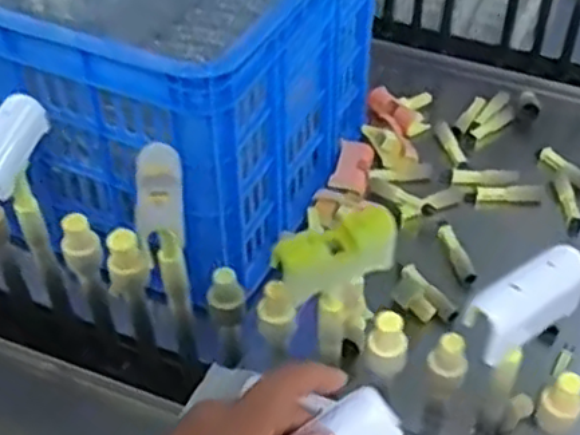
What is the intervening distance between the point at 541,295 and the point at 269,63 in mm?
313

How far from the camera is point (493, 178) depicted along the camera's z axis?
895 millimetres

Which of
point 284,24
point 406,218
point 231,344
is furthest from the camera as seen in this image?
point 406,218

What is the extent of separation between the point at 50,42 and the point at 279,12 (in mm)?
173

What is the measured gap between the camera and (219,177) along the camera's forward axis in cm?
66.4

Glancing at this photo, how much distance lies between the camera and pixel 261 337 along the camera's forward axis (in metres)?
0.578

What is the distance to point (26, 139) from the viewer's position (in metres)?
0.563

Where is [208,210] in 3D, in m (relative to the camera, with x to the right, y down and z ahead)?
(-0.066, -0.005, 0.682)

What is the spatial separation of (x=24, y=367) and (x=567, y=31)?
719 millimetres

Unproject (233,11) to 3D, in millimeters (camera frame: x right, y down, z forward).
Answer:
(-51, -190, 784)

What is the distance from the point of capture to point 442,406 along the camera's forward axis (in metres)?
0.576

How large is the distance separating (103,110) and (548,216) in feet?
1.540

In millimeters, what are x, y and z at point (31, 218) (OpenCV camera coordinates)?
(-181, 1, 597)

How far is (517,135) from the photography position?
39.22 inches

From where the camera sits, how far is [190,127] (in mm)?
645

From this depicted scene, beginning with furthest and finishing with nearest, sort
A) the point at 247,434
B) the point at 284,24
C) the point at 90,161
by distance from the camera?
the point at 90,161 > the point at 284,24 > the point at 247,434

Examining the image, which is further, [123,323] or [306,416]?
[123,323]

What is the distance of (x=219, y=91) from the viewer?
60.6cm

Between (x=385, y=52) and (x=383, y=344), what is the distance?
24.60 inches

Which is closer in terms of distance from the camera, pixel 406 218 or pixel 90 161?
pixel 90 161

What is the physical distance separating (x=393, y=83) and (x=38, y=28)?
572 millimetres

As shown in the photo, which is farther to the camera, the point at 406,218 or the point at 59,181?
the point at 406,218

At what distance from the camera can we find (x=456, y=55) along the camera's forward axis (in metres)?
1.057
